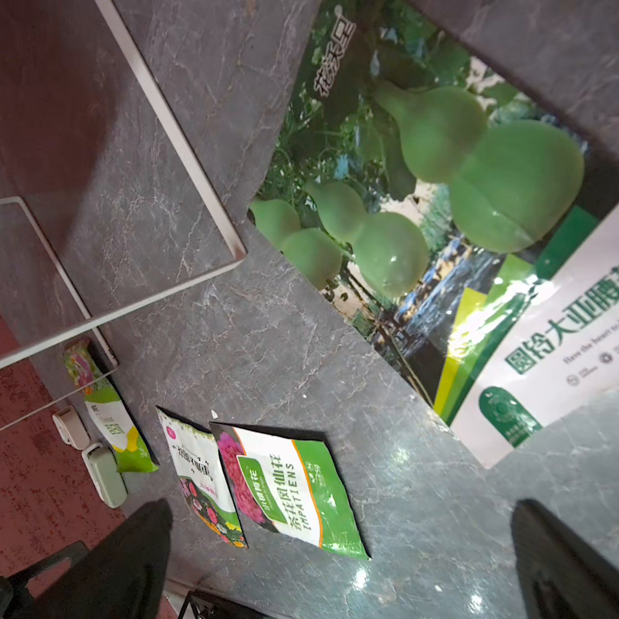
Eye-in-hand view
The distance separating the gourd bag at pixel x=468, y=225 from the fingertips is 11.1 cm.
